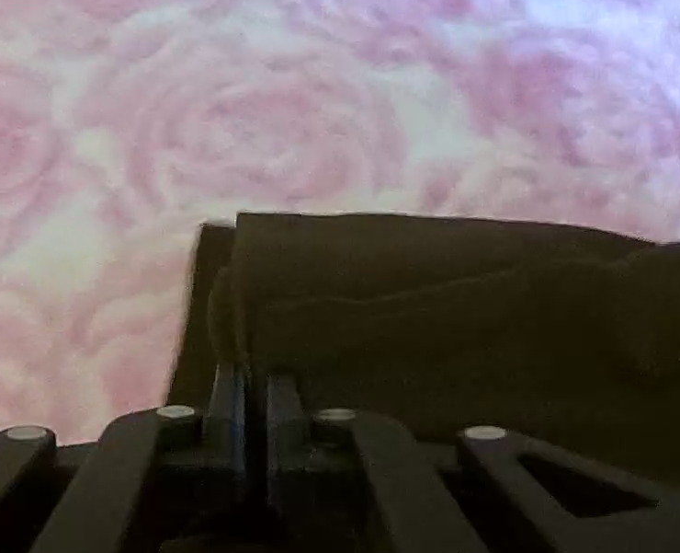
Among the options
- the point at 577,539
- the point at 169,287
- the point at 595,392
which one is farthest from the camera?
the point at 169,287

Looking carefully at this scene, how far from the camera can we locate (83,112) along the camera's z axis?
0.283 m

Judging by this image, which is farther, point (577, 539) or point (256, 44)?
point (256, 44)

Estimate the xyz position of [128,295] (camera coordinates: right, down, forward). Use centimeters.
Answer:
(-7.9, 0.8, 25.0)

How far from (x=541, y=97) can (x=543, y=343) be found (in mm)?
181

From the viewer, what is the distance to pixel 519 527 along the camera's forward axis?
0.243 ft

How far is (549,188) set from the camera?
0.295 m

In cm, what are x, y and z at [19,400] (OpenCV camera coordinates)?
(-11.4, 4.6, 22.7)

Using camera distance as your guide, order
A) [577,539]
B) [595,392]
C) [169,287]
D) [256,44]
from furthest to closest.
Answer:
[256,44] > [169,287] > [595,392] > [577,539]

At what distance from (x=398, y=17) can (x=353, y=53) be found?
38 millimetres

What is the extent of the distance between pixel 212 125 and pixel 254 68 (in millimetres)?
38

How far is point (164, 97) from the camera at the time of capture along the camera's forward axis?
293 mm

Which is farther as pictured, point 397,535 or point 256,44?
point 256,44

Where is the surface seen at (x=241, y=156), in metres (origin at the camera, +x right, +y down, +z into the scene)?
(-0.041, -0.050, 0.284)

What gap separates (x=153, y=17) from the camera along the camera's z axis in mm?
314

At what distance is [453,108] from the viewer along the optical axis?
1.016ft

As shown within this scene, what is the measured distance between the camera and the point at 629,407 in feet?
0.593

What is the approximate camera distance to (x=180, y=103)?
0.293 meters

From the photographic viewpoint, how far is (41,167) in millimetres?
268

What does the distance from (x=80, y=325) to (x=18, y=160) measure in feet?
0.273

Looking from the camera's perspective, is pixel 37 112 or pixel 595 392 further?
pixel 37 112

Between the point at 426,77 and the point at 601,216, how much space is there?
0.104 metres

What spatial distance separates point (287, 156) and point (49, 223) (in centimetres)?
10.3
